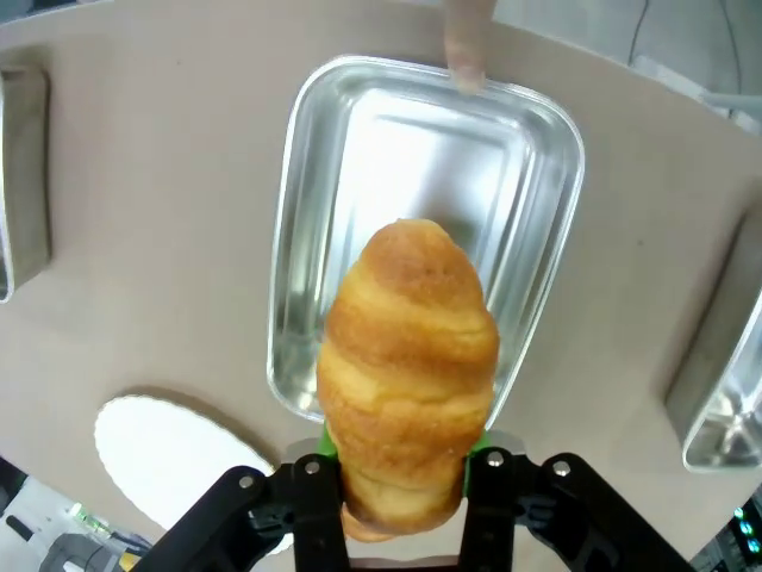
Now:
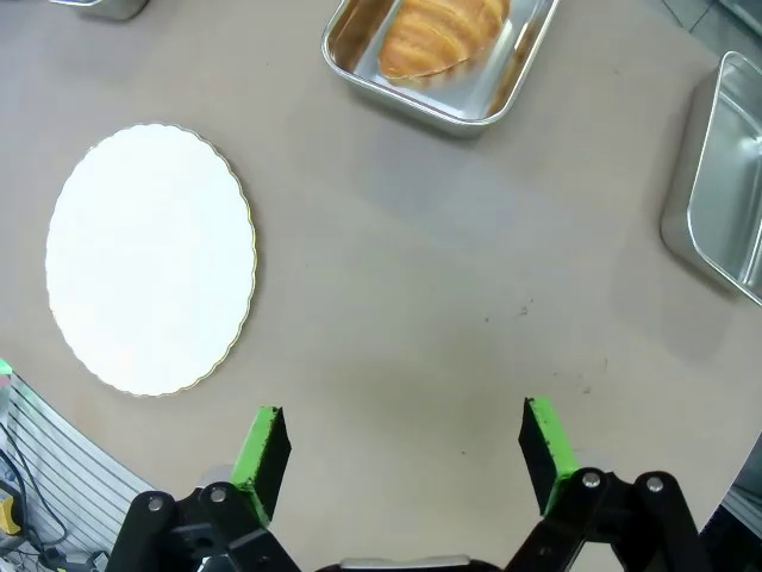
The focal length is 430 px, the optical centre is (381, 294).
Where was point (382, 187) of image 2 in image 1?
hidden
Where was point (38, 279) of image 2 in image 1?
[113, 482]
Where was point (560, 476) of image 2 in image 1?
on the gripper
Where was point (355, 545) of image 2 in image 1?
out of view
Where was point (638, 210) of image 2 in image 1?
[646, 388]
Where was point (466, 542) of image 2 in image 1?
out of view
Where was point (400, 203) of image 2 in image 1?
hidden
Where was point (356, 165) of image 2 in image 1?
hidden
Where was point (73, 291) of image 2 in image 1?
[152, 499]
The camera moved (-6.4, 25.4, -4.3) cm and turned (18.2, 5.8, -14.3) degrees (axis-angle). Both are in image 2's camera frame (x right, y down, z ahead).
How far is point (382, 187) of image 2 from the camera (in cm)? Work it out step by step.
Match in image 1: hidden, so can't triangulate
Depth: about 29.9 cm
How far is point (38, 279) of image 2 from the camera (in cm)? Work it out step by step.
Match in image 1: (113, 482)
Lens distortion: too large to triangulate
Depth: about 33.3 cm
